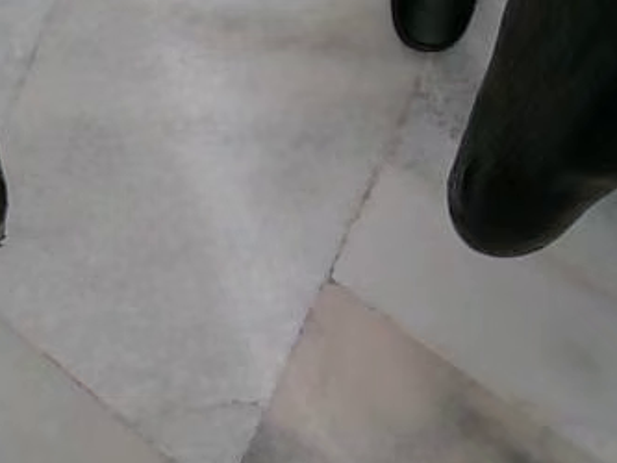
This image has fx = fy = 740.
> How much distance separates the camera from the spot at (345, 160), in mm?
Approximately 650 millimeters.
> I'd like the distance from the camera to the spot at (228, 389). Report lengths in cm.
Approximately 65 centimeters.
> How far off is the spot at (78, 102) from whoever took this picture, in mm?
Approximately 649 millimeters.
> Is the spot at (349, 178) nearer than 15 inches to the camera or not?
No.
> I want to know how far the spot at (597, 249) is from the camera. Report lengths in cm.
Approximately 65 centimeters.
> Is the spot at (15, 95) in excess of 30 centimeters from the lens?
Yes.
